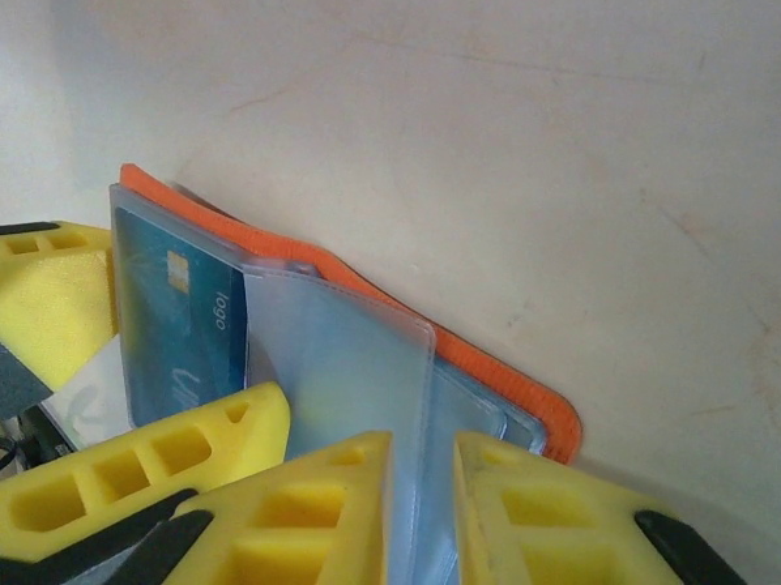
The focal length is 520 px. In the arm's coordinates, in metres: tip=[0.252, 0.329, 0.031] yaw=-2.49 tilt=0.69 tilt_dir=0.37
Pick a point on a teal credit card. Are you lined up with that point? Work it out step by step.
Teal credit card: at (180, 294)
Spot straight below the gripper: (452, 431)
Error right in the picture: about -0.083 m
Error up in the picture: about 0.013 m
Picture right, in the arm's axes = (cos(yaw), sin(yaw)) = (cos(-2.49), sin(-2.49)) = (-0.795, -0.606)
Picture up, in the arm's axes = (-sin(yaw), cos(yaw)) = (0.606, -0.795)
Move = error right * picture right + error up * picture up = -0.083 * (-0.795, -0.606) + 0.013 * (0.606, -0.795) = (0.074, 0.040) m
Target = tip + move = (0.252, 0.329) + (0.074, 0.040) = (0.326, 0.369) m
Distance to move = sqrt(0.074^2 + 0.040^2) = 0.084 m
Lined up (within 0.02 m)? 0.084 >= 0.02, so no
